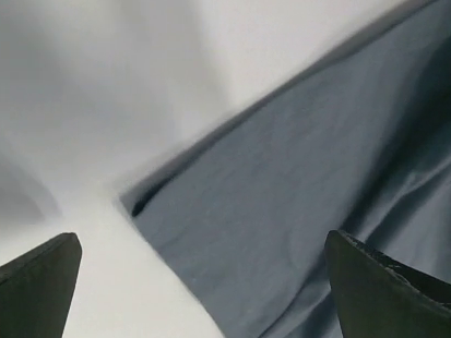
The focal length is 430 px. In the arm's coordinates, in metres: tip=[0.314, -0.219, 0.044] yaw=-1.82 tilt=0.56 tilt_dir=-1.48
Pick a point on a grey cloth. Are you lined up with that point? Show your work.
Grey cloth: at (384, 148)
Spot straight below the gripper: (155, 183)
Offset right in the picture ≈ 0.146 m
Offset up in the picture ≈ -0.035 m (measured in the arm's xy plane; from this camera angle, the point appears above the landing spot)
Picture right, in the arm's axes = (cos(yaw), sin(yaw)) = (cos(-1.82), sin(-1.82)) = (-0.247, -0.969)
Picture up, in the arm's axes = (-sin(yaw), cos(yaw)) = (0.969, -0.247)
Move = offset right × picture right + offset up × picture up = 0.146 × (-0.247, -0.969) + (-0.035) × (0.969, -0.247) = (-0.070, -0.133) m
New position = tip + move = (0.314, -0.219) + (-0.070, -0.133) = (0.244, -0.352) m
Length of the move = √((-0.070)² + (-0.133)²) = 0.150 m
Lined up (within 0.02 m)? 0.150 ≥ 0.02, so no
